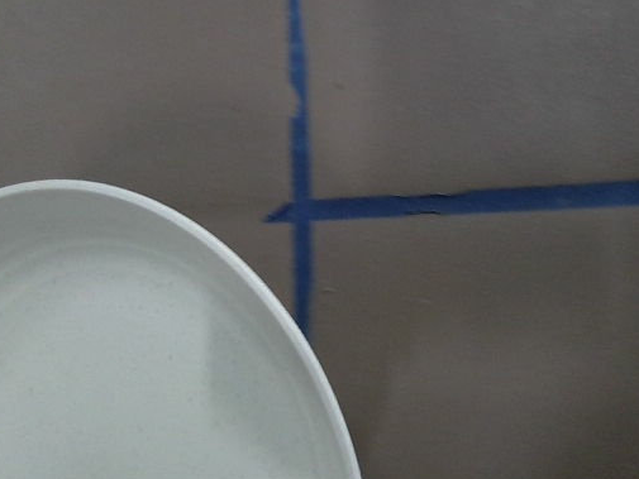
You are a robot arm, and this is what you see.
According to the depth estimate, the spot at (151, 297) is 7.5 in from the camera.
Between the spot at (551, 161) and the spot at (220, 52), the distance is 6.6 in.
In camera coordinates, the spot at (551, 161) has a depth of 9.5 in.
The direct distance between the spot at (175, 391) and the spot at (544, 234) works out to 6.1 in.
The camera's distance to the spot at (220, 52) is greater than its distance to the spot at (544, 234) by 2.2 in.
